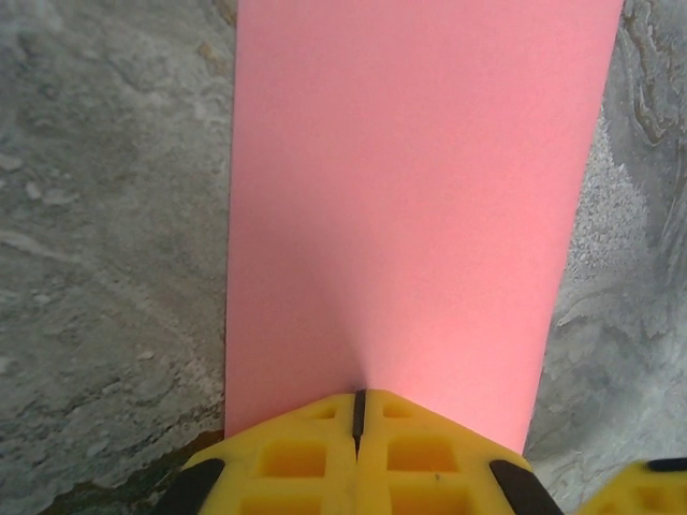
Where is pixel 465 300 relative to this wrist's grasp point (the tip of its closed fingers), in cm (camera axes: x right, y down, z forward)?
(2.8, -2.4, 1.4)

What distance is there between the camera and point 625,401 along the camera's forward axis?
20.6 centimetres

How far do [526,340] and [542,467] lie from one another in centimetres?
6.9

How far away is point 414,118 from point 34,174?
0.063 m

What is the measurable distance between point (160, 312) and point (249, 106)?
0.034 metres

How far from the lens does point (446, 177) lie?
0.302 feet

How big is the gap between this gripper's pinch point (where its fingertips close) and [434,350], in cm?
2.6

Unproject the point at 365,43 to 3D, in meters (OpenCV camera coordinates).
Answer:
(0.003, -0.037, 0.072)

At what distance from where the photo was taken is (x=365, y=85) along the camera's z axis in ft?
0.245

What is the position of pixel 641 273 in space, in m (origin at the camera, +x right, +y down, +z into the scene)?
(0.123, 0.006, 0.175)

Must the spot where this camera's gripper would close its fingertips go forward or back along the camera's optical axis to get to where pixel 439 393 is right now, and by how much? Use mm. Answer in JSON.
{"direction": "forward", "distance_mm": 18}

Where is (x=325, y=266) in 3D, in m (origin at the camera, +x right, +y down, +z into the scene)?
(-0.004, 0.002, 0.079)

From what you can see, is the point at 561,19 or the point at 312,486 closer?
the point at 312,486

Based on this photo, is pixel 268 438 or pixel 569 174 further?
pixel 569 174

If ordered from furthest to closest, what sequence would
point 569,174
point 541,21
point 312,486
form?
point 569,174, point 541,21, point 312,486

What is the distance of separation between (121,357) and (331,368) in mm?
39

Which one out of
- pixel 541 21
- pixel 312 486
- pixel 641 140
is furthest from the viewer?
pixel 641 140

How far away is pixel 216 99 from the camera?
0.060 metres

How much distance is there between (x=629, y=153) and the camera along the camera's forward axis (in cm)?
14.2

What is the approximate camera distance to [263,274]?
0.072m

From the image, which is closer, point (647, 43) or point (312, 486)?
point (312, 486)

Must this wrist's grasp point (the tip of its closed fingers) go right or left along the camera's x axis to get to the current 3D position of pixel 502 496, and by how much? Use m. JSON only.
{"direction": "right", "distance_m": 0.019}

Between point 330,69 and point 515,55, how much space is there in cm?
5.1

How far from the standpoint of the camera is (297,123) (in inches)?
2.70

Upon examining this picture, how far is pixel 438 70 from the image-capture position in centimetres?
8.3

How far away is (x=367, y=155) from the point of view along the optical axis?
78 millimetres
